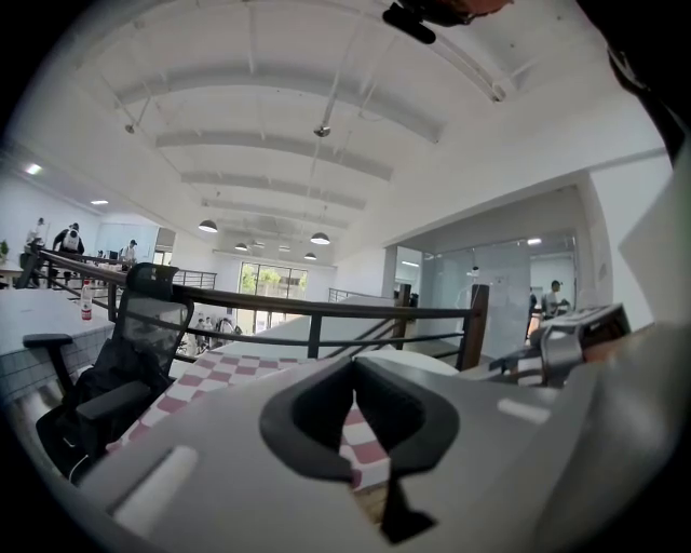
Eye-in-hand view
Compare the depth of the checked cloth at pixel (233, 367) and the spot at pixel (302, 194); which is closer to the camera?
checked cloth at pixel (233, 367)
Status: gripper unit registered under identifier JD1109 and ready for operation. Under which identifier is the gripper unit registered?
The gripper unit is registered under the identifier JD1109.
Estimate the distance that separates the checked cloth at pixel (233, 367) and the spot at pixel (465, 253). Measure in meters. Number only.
4.62
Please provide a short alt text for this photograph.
Wide-angle view from a gripper camera of a bright, high-ceilinged workspace with pendant lamps and people in the background.
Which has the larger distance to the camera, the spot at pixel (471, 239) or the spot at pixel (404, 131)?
spot at pixel (471, 239)
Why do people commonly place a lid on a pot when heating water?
A lid retains heat and steam, so the water comes to the boil more quickly.
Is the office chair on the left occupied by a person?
No, nobody is sitting in the chair, although dark fabric appears to be draped on it.
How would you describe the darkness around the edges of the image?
The corners of the image are black, forming a rounded dark border around the view.
